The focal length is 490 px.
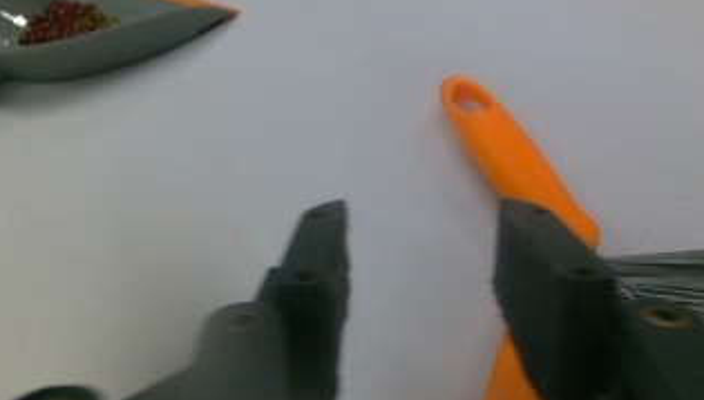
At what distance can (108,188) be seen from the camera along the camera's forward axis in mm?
234

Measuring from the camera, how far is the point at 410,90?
0.816 feet

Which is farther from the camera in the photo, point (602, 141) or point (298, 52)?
point (298, 52)

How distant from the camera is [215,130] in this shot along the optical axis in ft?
0.830

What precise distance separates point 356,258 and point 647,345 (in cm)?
12.6

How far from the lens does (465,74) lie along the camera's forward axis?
250mm

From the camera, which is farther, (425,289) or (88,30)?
(88,30)

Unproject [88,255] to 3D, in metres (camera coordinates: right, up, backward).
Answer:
(-0.108, -0.023, -0.205)

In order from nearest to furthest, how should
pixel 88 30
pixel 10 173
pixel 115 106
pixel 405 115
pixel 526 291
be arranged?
1. pixel 526 291
2. pixel 405 115
3. pixel 10 173
4. pixel 115 106
5. pixel 88 30

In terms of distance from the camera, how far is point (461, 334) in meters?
0.152

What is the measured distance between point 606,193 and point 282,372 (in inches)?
6.42

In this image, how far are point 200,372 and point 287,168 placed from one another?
0.540 ft

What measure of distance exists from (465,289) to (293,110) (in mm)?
137

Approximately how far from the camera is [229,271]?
186 mm

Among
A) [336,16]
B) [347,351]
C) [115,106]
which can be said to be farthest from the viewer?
[336,16]

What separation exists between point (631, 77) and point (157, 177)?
0.231 m

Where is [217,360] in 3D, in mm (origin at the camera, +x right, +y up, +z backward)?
(-17, -21, -63)

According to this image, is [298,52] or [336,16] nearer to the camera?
[298,52]

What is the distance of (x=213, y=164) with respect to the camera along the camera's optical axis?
0.234 metres

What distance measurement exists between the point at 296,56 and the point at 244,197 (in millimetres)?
115

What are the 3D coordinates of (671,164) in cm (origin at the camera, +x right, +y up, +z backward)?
(12.7, 1.4, -18.6)

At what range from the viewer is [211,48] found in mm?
317

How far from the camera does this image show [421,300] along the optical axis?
16.3cm
